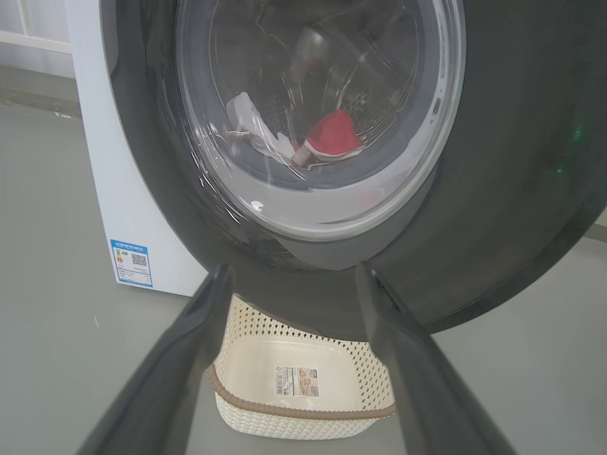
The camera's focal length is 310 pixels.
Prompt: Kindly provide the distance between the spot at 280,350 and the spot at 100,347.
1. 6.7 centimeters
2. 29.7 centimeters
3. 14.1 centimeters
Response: 2. 29.7 centimeters

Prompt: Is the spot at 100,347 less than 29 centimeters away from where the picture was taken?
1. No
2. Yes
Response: 1. No

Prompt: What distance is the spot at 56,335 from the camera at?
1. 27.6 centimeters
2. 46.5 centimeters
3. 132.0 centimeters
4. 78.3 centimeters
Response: 2. 46.5 centimeters

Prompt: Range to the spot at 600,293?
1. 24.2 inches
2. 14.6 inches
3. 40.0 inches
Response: 3. 40.0 inches

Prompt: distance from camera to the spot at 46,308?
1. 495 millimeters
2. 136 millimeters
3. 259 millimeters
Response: 1. 495 millimeters

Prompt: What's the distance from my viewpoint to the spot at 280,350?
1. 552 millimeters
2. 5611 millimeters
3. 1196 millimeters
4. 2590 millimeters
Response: 1. 552 millimeters

